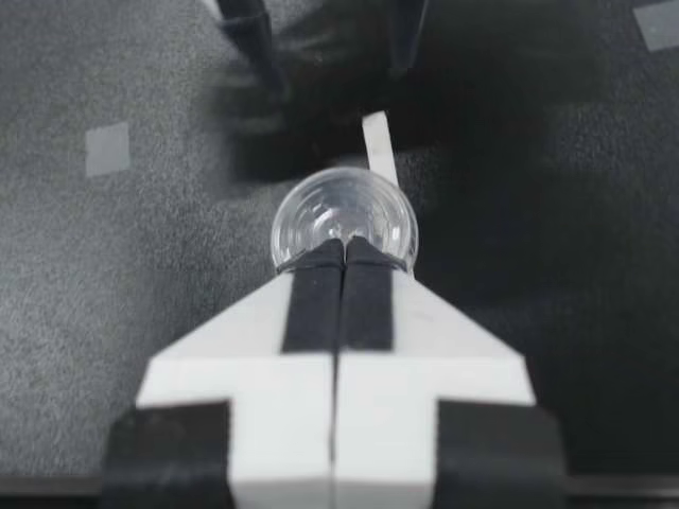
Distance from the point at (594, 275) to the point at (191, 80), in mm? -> They're about 173 millimetres apart.
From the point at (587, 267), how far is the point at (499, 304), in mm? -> That's roughly 31 millimetres.
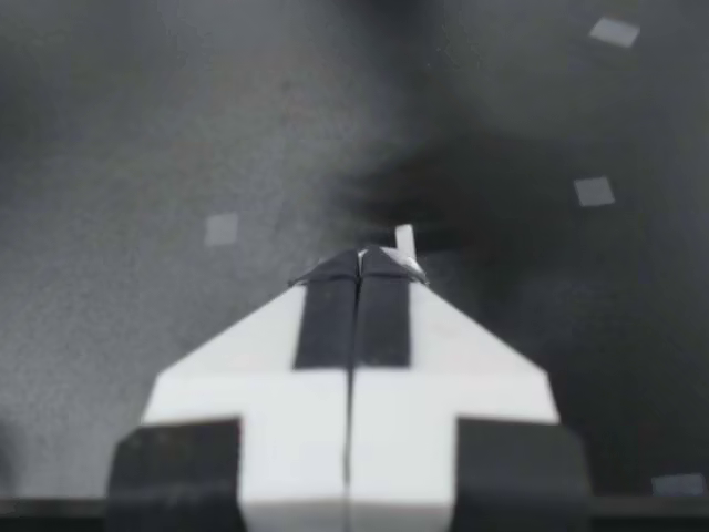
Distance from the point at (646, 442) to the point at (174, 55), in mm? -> They're about 402 millimetres apart.
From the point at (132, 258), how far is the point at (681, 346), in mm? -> That's roughly 306 millimetres.
